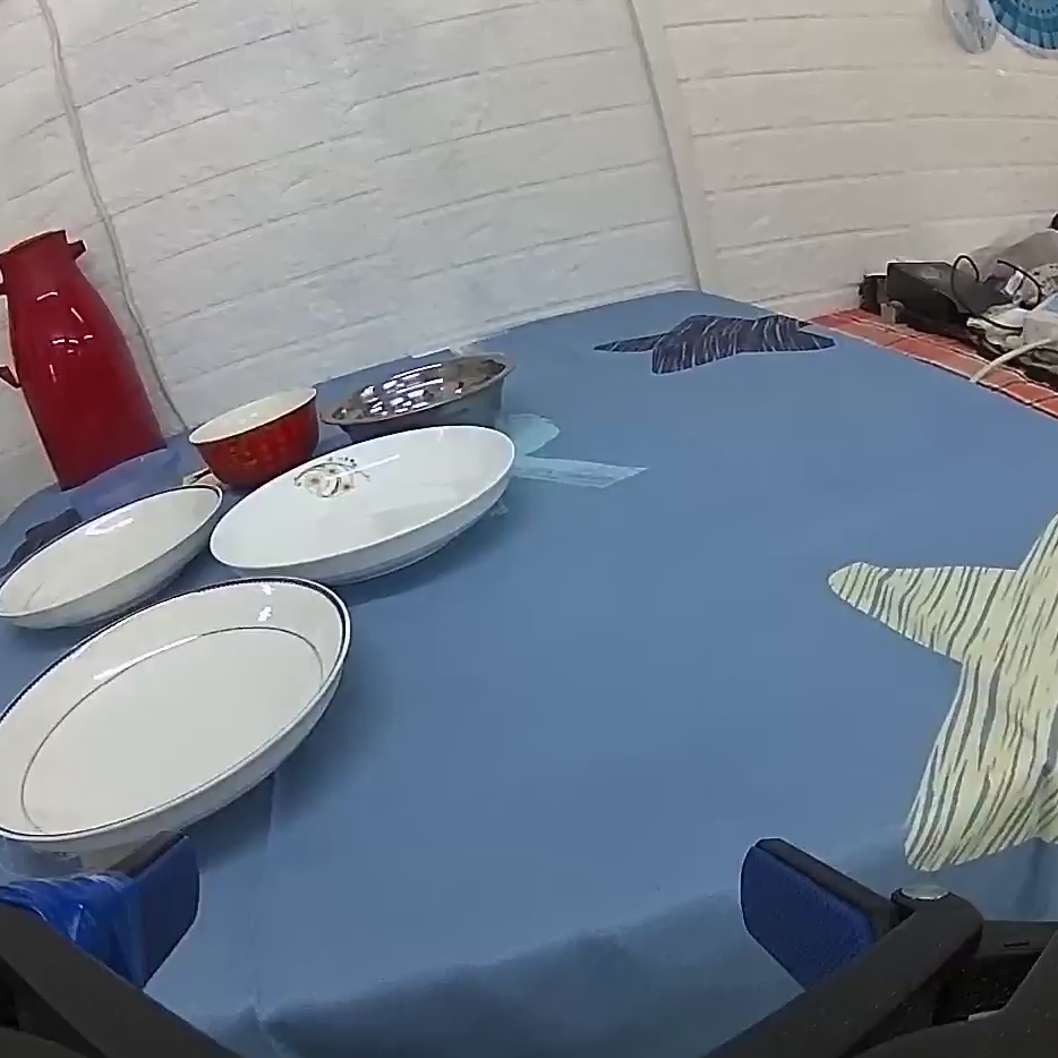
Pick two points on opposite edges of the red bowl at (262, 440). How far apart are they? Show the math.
Physical size ≈ 9.2 cm
Edges: (207, 465), (315, 414)
Size in the image = √((315 - 207)² + (465 - 414)²) = 119 px
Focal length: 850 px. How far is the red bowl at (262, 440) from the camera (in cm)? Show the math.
Distance from the camera = focal length × physical size / size in the image = 850 × 9.2 / 119 = 65.7 cm
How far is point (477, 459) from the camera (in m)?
0.494
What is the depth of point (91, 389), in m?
0.838
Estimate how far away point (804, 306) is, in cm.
100.8
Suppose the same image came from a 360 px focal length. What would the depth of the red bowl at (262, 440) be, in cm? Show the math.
Distance from the camera = focal length × physical size / size in the image = 360 × 9.2 / 119 = 27.8 cm
